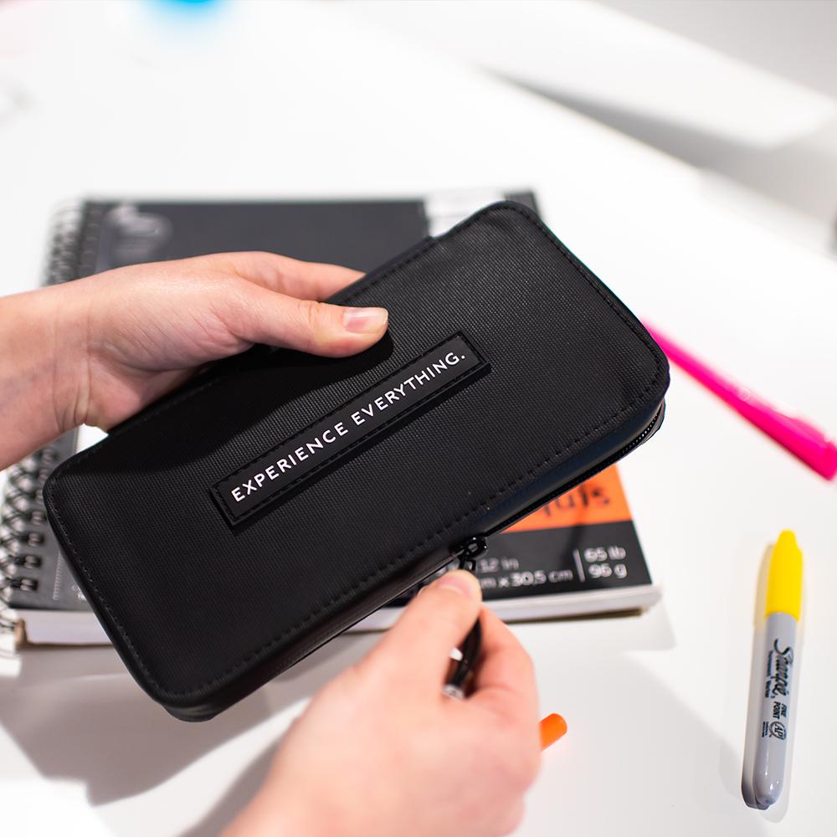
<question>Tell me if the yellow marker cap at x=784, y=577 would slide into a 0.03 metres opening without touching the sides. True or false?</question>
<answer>True.</answer>
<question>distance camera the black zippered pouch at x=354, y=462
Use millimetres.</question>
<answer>Approximately 437 millimetres.</answer>
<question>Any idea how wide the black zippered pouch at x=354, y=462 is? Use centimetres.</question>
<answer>Approximately 9.6 centimetres.</answer>
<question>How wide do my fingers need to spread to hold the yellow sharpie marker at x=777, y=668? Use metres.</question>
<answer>Approximately 0.012 metres.</answer>
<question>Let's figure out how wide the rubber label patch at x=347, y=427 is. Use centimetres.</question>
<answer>Approximately 1.5 centimetres.</answer>
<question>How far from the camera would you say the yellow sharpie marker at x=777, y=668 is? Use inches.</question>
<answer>Approximately 18.8 inches.</answer>
